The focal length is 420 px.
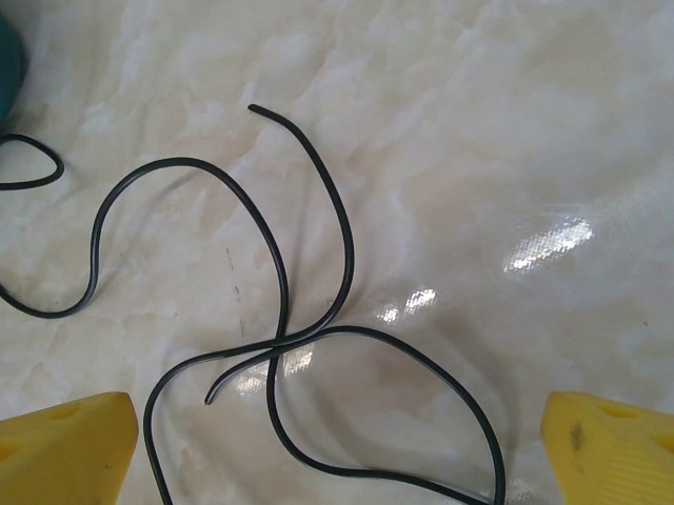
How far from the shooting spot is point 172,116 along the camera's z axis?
0.186 meters

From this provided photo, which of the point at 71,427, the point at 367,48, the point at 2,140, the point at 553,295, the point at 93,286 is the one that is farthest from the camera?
the point at 2,140

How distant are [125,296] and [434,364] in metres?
0.140

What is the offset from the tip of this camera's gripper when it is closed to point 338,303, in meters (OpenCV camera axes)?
(0.000, -0.017, 0.066)

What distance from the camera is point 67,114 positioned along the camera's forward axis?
20.3 centimetres

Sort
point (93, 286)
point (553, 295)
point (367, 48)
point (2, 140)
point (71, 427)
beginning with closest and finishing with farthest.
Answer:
1. point (71, 427)
2. point (553, 295)
3. point (367, 48)
4. point (93, 286)
5. point (2, 140)

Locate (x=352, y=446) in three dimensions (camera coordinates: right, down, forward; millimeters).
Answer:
(6, 73, 158)

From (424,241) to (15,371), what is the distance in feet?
0.691

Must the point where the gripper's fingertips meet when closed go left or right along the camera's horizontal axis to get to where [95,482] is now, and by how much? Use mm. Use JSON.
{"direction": "left", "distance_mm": 48}

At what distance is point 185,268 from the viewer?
181mm

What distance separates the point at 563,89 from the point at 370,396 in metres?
0.130

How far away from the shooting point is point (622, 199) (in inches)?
5.38

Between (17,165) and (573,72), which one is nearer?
(573,72)

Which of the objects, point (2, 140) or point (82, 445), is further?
point (2, 140)

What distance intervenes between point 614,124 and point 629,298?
58mm

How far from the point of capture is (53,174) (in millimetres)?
202

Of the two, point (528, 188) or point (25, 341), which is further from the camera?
point (25, 341)

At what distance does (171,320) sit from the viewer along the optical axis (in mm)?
182

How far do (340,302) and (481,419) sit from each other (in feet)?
0.212

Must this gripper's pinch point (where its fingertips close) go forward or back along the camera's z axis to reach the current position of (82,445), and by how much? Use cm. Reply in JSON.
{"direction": "back", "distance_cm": 1.8}

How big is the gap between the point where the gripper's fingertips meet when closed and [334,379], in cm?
6.9

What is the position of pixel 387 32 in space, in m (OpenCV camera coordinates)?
(0.019, -0.088, 0.161)

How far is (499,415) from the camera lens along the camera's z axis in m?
0.144

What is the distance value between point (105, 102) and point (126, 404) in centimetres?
16.4

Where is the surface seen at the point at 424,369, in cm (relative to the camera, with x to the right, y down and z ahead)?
(3.2, 4.1, 15.2)

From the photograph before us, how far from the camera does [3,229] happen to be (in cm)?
21.1

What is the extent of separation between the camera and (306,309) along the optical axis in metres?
0.165
